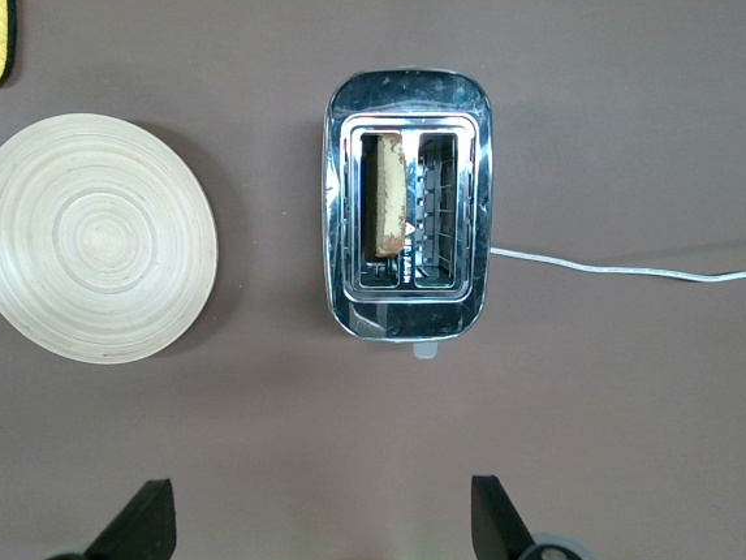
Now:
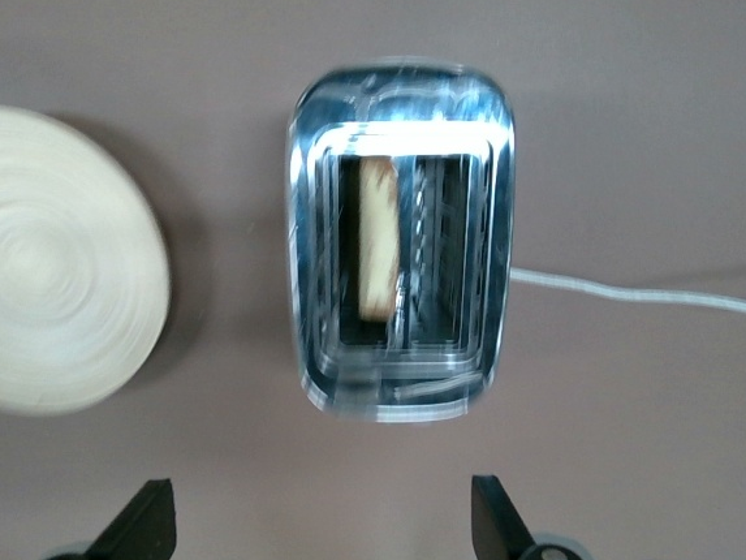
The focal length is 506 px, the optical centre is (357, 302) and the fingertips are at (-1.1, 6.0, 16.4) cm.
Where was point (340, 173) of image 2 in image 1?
[362, 147]
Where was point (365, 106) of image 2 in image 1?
[381, 97]
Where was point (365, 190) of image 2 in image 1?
[381, 157]
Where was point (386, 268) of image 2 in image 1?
[396, 213]
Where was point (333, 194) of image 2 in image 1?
[357, 162]
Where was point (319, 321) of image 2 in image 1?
[345, 257]
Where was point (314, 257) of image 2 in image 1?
[342, 207]
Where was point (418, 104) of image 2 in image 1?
[420, 96]
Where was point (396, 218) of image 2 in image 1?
[404, 176]
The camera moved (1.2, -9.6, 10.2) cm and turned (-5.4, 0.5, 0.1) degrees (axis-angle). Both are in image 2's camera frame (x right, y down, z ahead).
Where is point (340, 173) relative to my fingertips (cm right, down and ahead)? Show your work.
Match in image 1: (362, 147)
Lens distortion: small
Corrected for the turn = (362, 147) rotated by (5.4, -0.5, -0.1) degrees = (357, 93)
Shift in y = 93 - 173 = -80 px
Pixels from centre = 93 - 302 = -209 px
Depth = (focal length × move down - pixels from centre × move ahead) / shift = (506 × (-9.6) - (-209) × 10.2) / (-80) = (-4857.6 - (-2131.8)) / (-80) = -2725.8 / (-80) = 34.1 cm
Right of the camera = (x - centre x) × depth / focal length = (340 - 357) × 34.1 / 506 = -1.1 cm
Down from the camera = (y - centre y) × depth / focal length = (173 - 302) × 34.1 / 506 = -8.7 cm
From the fingertips = (right, down, depth) - fingertips = (-1.1, -8.7, 34.1) - (-1.1, 6.0, 16.4) = (0.0, -14.7, 17.7) cm
Between the fingers? no
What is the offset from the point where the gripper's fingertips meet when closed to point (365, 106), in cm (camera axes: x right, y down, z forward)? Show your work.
Match in image 1: (381, 97)
Lens distortion: small
Corrected for the turn = (381, 97) rotated by (5.4, -0.5, -0.1) degrees = (377, 39)
Shift in y = 39 - 106 = -67 px
Pixels from centre = 39 - 302 = -263 px
Depth = (focal length × move down - pixels from centre × move ahead) / shift = (506 × (-9.6) - (-263) × 10.2) / (-67) = (-4857.6 - (-2682.6)) / (-67) = -2175 / (-67) = 32.5 cm
Right of the camera = (x - centre x) × depth / focal length = (365 - 357) × 32.5 / 506 = 0.5 cm
Down from the camera = (y - centre y) × depth / focal length = (106 - 302) × 32.5 / 506 = -12.6 cm
From the fingertips = (right, down, depth) - fingertips = (0.5, -12.6, 32.5) - (-1.1, 6.0, 16.4) = (1.6, -18.6, 16.1) cm
Between the fingers? no
